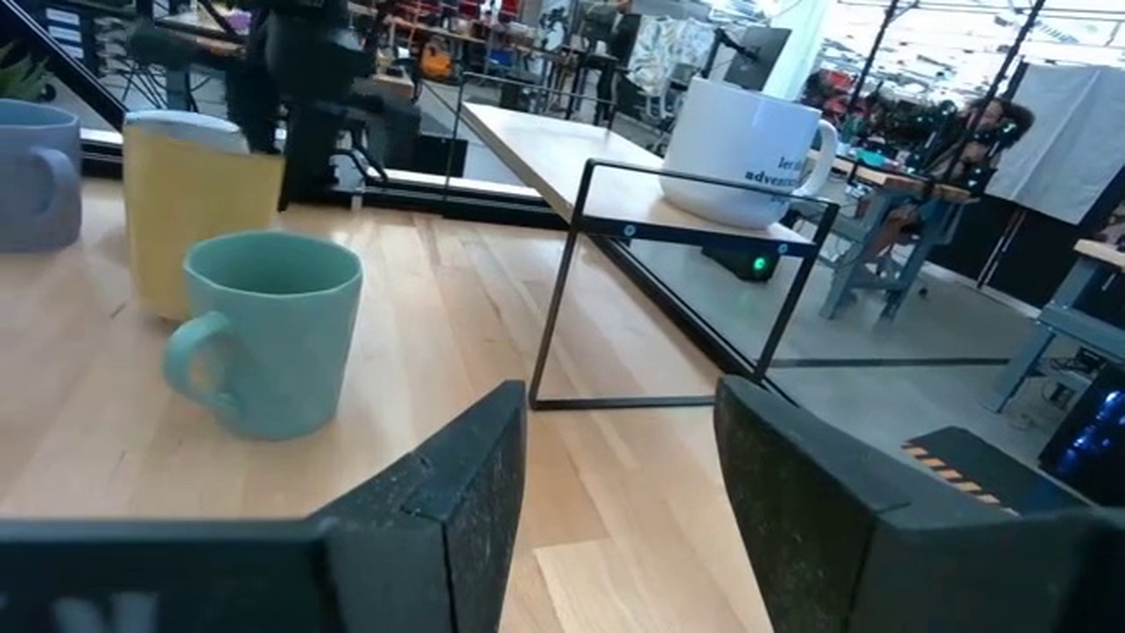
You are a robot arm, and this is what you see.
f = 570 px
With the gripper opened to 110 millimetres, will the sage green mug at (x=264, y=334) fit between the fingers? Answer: yes
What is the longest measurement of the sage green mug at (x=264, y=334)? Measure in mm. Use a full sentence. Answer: Taking its longest dimension, the sage green mug at (x=264, y=334) measures about 114 millimetres.
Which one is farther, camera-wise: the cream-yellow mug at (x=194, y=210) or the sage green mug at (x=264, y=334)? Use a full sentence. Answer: As for the cream-yellow mug at (x=194, y=210) and the sage green mug at (x=264, y=334), the farther away is the cream-yellow mug.
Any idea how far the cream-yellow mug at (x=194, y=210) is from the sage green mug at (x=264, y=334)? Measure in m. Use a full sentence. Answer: Measured point to point, the cream-yellow mug at (x=194, y=210) and the sage green mug at (x=264, y=334) are 0.130 metres apart.
